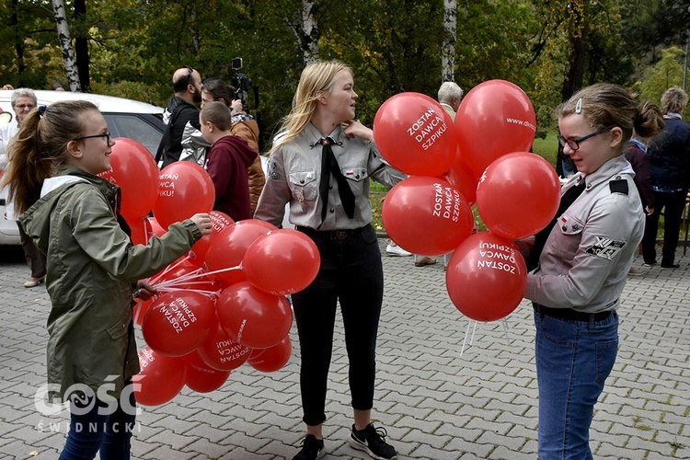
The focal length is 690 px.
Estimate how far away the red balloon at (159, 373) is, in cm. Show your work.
Endpoints: (148, 347), (148, 407)
Actual size: about 29.6 cm
Size in pixels = 407 - 347 = 60 px
Distance = focal length * actual size / size in pixels = 690 * 29.6 / 60 = 340.4 cm
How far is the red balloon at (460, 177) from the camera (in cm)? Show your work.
Endpoints: (456, 150), (473, 204)
Actual size: about 26.0 cm
Size in pixels = sqrt((473 - 456)^2 + (204 - 150)^2) = 57 px
Distance = focal length * actual size / size in pixels = 690 * 26.0 / 57 = 314.7 cm
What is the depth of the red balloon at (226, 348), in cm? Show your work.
Endpoints: (209, 334), (244, 363)
Actual size: about 22.3 cm
Size in pixels = sqrt((244 - 209)^2 + (363 - 334)^2) = 45 px
Distance = focal length * actual size / size in pixels = 690 * 22.3 / 45 = 341.9 cm
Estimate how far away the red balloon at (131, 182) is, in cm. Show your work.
Endpoints: (114, 139), (152, 208)
Actual size: about 38.0 cm
Size in pixels = sqrt((152 - 114)^2 + (208 - 139)^2) = 79 px
Distance = focal length * actual size / size in pixels = 690 * 38.0 / 79 = 331.9 cm
